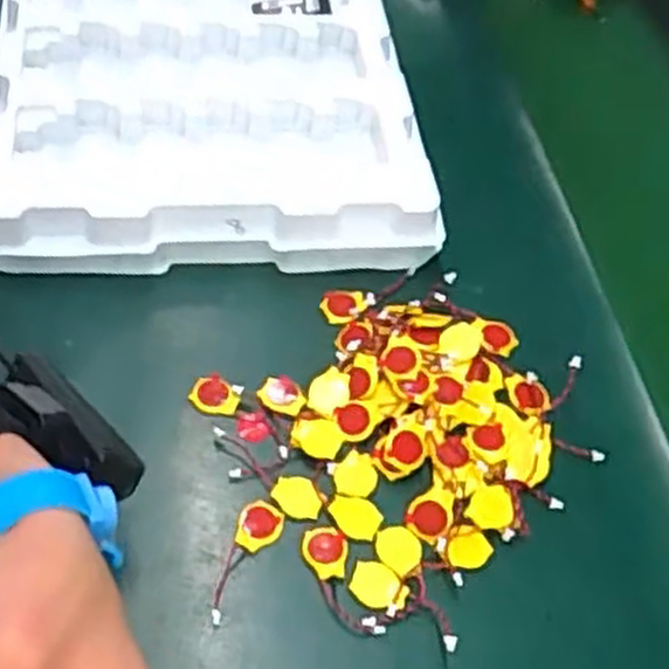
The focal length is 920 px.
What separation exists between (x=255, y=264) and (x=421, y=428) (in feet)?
0.452

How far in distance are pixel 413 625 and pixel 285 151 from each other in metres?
0.290

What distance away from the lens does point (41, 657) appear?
0.242 m

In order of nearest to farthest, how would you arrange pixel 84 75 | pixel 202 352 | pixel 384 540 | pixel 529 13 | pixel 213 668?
1. pixel 213 668
2. pixel 384 540
3. pixel 202 352
4. pixel 84 75
5. pixel 529 13

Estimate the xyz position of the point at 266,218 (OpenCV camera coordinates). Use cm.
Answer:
(-3.7, -6.2, 49.0)

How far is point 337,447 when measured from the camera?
1.452 feet

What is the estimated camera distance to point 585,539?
0.436 m

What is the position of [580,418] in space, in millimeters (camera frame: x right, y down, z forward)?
(119, 41, 465)

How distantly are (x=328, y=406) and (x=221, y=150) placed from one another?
0.188 m

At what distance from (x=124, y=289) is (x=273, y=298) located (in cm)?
8.3

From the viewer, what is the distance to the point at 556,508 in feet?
1.452

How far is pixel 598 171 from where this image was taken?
2.347 feet

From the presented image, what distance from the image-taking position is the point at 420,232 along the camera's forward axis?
50.9 centimetres

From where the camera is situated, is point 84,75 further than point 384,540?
Yes

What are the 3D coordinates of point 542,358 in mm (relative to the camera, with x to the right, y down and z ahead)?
(104, 12, 480)

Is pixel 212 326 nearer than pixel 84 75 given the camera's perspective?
Yes

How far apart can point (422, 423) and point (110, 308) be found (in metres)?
0.179

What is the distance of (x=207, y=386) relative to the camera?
0.458 meters

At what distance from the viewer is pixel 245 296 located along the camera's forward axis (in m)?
0.509

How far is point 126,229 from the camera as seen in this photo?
0.475m

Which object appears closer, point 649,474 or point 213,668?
point 213,668

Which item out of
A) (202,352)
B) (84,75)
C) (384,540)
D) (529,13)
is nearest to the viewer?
(384,540)

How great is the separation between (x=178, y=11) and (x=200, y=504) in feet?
1.223
